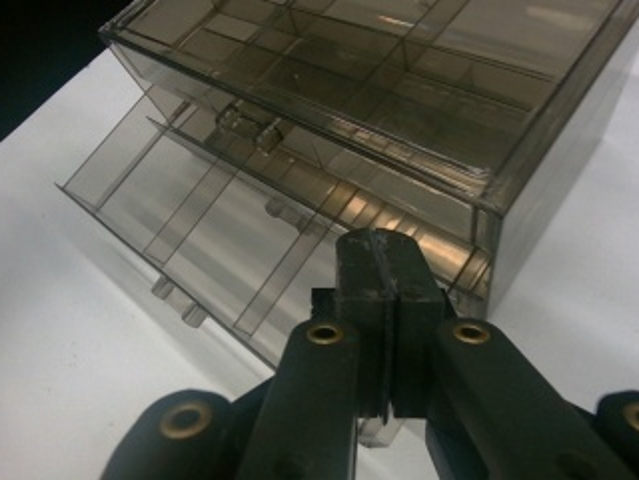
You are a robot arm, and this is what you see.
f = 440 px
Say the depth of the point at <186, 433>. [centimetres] approximately 5.5 cm
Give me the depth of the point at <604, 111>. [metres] approximately 0.190 m
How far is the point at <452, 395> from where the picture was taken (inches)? approximately 2.5 in
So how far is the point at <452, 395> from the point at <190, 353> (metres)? approximately 0.208 m
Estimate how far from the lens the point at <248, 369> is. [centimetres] approximately 23.1 cm
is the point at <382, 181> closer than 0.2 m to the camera yes
